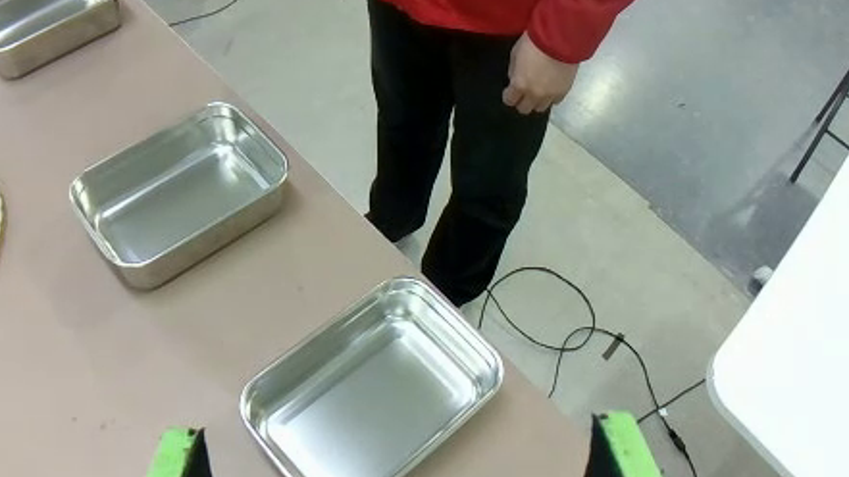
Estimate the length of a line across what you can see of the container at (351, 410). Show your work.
Physical size ≈ 18.7 cm
Opposite edges: (279, 467), (462, 320)
Size in the image = sqrt((462 - 279)^2 + (467 - 320)^2) = 235 px
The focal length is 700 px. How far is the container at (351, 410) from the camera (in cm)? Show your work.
Depth = focal length * physical size / size in the image = 700 * 18.7 / 235 = 55.7 cm
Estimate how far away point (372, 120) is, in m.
2.00
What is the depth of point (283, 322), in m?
0.60
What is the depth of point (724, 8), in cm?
251.8
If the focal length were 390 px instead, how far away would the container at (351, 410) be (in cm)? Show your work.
Depth = focal length * physical size / size in the image = 390 * 18.7 / 235 = 31.0 cm
